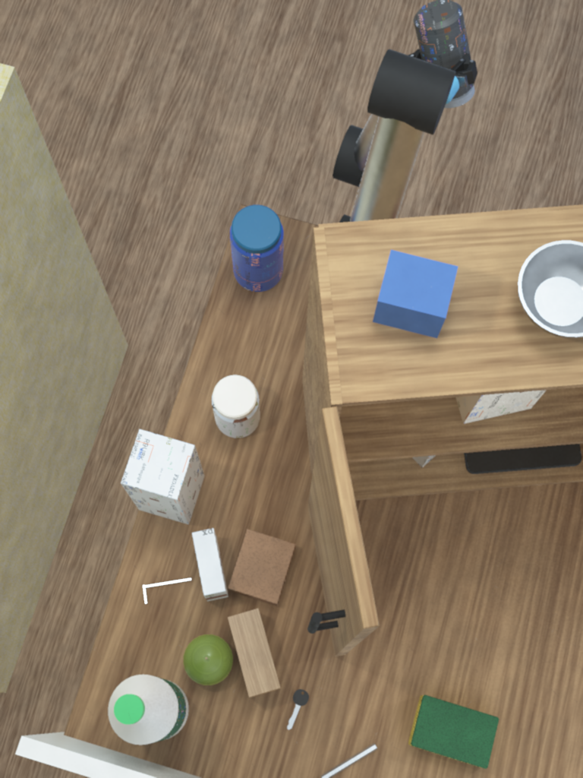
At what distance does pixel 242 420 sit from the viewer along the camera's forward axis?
4.657ft

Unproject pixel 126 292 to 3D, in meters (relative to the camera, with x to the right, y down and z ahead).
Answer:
(-0.389, -0.226, 2.561)

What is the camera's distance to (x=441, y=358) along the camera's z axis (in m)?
1.01

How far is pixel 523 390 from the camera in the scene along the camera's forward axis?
3.323ft

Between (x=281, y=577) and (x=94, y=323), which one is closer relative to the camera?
(x=281, y=577)

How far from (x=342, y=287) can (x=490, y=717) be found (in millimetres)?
644

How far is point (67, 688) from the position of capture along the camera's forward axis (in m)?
2.31

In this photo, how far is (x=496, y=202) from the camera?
2639 millimetres

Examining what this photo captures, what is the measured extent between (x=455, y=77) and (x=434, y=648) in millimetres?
773

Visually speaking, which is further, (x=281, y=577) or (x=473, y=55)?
(x=473, y=55)

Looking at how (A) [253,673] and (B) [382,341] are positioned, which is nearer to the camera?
(B) [382,341]

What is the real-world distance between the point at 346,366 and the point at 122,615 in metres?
0.60

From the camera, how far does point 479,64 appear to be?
2748 millimetres

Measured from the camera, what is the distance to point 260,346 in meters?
1.54

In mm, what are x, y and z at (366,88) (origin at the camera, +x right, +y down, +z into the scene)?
(187, -752, 2724)

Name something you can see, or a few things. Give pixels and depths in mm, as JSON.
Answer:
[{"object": "jar", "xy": [443, 40], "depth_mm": 1498}, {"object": "sponge", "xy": [453, 731], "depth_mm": 1365}]

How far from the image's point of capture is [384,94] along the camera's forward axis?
120.5 centimetres

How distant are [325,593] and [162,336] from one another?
124.0 cm
